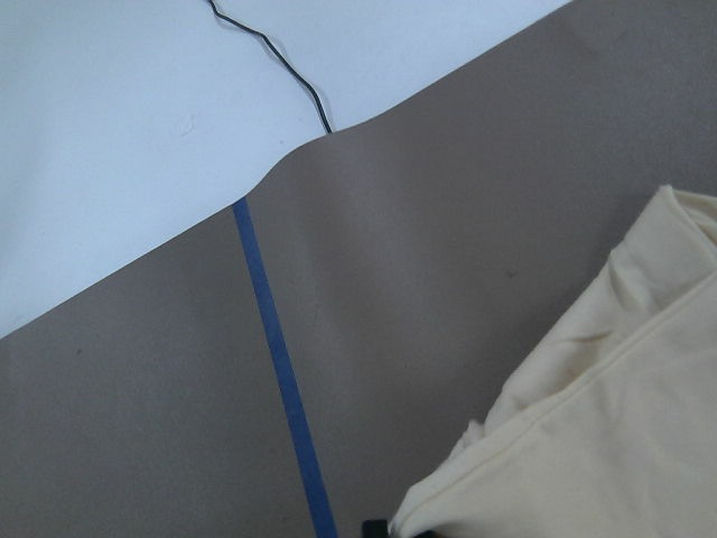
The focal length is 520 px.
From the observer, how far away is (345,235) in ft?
0.91

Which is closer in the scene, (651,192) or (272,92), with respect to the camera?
(651,192)

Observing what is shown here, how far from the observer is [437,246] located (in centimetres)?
25.5

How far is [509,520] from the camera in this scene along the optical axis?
0.18m

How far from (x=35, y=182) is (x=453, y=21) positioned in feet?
1.59

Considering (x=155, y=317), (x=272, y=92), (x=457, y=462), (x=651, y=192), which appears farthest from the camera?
(x=272, y=92)

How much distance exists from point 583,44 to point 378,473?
22.9 cm

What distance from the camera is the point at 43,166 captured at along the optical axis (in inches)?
23.31

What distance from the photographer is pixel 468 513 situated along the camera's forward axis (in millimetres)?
177

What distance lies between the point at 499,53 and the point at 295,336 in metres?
0.18

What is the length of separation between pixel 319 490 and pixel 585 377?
0.13 meters

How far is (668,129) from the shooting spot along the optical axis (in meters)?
0.23

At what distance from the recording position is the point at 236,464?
10.22 inches

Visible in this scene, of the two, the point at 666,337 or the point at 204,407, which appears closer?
the point at 666,337

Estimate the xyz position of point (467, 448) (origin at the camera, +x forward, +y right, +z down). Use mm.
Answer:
(182, 38, 62)

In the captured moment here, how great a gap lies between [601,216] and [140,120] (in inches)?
19.11

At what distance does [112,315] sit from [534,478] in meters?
0.26

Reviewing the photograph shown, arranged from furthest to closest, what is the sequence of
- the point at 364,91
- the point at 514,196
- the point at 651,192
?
1. the point at 364,91
2. the point at 514,196
3. the point at 651,192

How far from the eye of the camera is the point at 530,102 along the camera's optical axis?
0.852 ft

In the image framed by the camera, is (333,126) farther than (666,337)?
Yes

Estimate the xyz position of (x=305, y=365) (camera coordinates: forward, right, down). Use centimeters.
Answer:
(26.2, -2.7, 4.7)

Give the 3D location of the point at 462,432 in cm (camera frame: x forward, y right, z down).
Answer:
(22.2, 4.4, 6.8)

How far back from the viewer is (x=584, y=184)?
0.774 ft
